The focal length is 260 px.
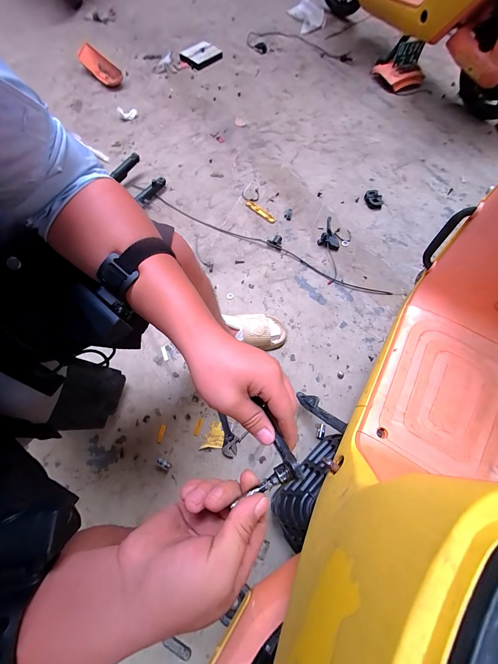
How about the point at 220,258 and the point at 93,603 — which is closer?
the point at 93,603

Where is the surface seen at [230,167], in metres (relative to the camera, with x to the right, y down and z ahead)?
(-0.084, -0.740, 1.170)

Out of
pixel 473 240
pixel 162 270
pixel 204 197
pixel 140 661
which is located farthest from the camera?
pixel 204 197

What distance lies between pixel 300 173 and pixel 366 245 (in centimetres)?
46.0

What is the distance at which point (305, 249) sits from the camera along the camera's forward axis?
102.2cm

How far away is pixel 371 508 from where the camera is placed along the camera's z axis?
0.930 feet

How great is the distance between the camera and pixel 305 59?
1505mm

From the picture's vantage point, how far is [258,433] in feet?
0.806

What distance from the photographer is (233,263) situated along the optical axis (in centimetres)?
99.5

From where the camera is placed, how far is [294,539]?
1.898ft

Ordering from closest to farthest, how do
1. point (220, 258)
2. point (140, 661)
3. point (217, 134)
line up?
point (140, 661)
point (220, 258)
point (217, 134)

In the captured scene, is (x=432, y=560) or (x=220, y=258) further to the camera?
(x=220, y=258)

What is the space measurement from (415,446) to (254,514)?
1.318ft

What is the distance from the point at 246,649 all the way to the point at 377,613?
354 millimetres

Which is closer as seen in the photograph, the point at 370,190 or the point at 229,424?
the point at 229,424

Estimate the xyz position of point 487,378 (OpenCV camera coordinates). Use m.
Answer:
(0.486, 0.096, 0.528)

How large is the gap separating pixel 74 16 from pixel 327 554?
9.972 feet

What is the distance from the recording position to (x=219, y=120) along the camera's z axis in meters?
1.299

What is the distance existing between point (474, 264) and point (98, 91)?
1900mm

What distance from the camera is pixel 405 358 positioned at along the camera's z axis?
55.8cm

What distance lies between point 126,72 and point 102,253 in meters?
1.843

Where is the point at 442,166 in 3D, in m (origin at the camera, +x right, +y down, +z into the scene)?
(0.909, -0.780, 1.219)

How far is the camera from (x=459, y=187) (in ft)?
3.838
